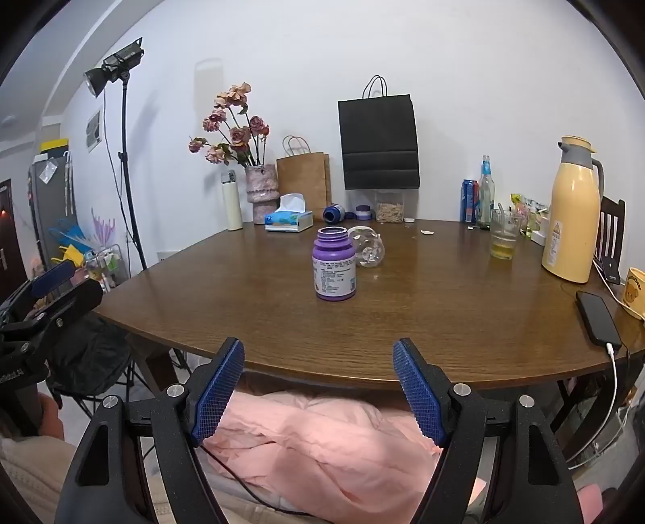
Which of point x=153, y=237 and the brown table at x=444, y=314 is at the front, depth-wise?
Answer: The brown table at x=444, y=314.
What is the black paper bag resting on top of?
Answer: A clear container
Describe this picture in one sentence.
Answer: A wide-angle view of a brown table holding containers, flowers, paper bags and a yellow jug, with two blue-padded gripper fingers in front and pink fabric below the table edge.
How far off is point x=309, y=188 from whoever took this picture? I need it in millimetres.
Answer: 894 millimetres.
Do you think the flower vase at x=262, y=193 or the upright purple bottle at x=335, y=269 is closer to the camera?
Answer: The upright purple bottle.
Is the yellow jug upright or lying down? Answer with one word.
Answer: Upright
